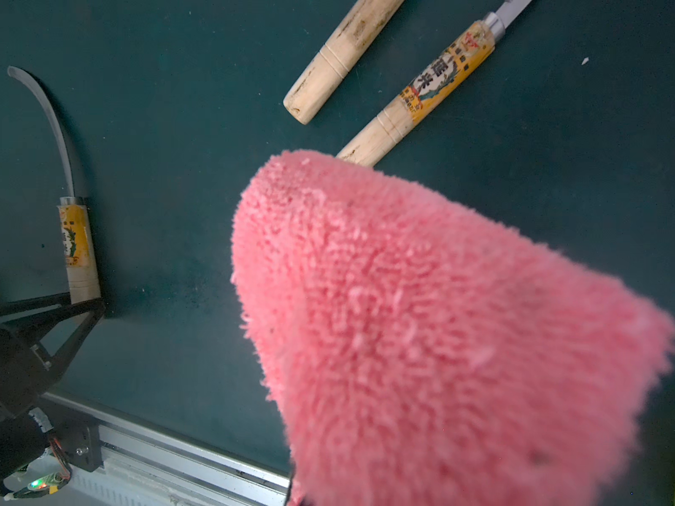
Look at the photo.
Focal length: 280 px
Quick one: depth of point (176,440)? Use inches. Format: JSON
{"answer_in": 14.1}

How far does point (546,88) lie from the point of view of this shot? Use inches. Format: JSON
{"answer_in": 6.9}

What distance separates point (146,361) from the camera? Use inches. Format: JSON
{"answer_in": 14.3}

